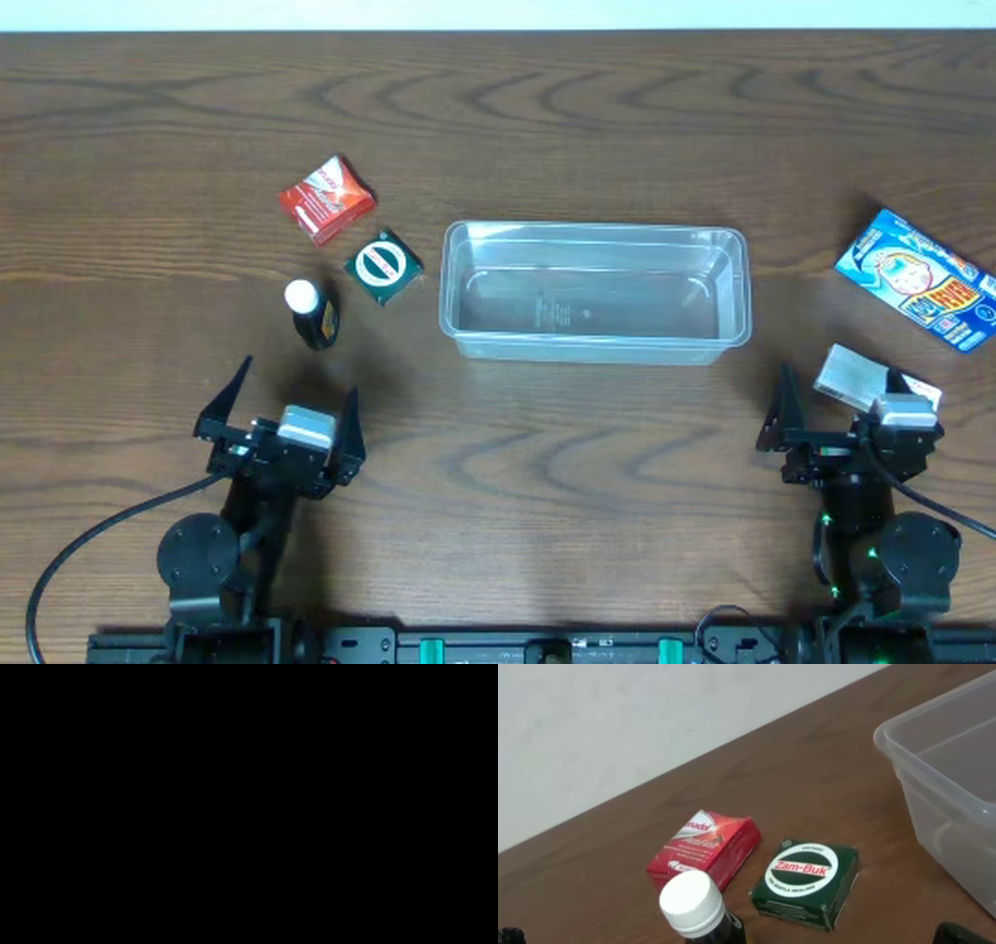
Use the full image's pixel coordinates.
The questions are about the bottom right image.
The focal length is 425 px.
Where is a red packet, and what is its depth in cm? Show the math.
Position in the image: (704, 849)
Edge pixels: (677, 833), (735, 876)
Span in pixels = √((735 − 677)² + (876 − 833)²) = 72 px
Physical span ≈ 6.9 cm
Distance = focal length × physical span ÷ span in pixels = 425 × 6.9 ÷ 72 = 40.7 cm
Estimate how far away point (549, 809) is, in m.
0.647
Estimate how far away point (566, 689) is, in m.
0.576
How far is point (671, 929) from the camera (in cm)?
36.5
